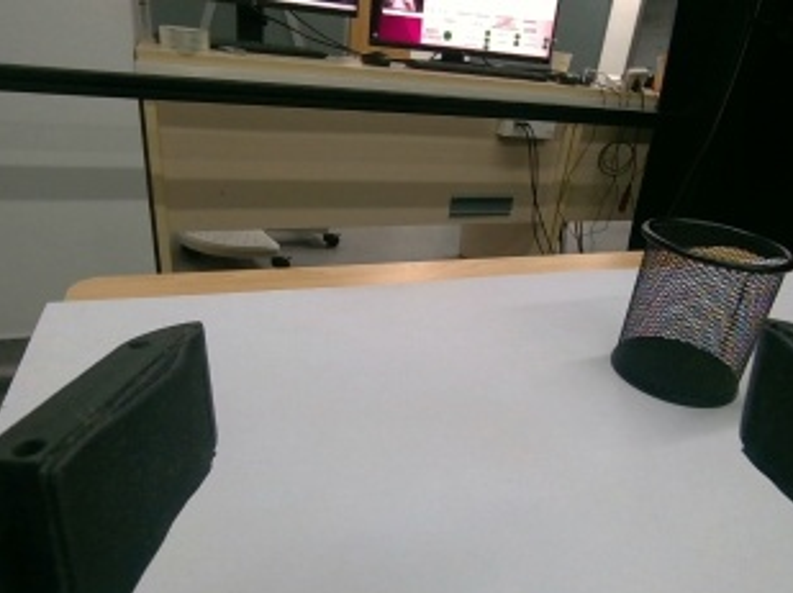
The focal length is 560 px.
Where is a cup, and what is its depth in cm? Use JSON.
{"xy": [712, 270], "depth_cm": 31.2}
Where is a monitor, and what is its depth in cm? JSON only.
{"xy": [486, 29], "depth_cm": 174.2}
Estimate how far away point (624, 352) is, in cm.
37.0
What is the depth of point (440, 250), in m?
2.36
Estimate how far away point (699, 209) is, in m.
1.50
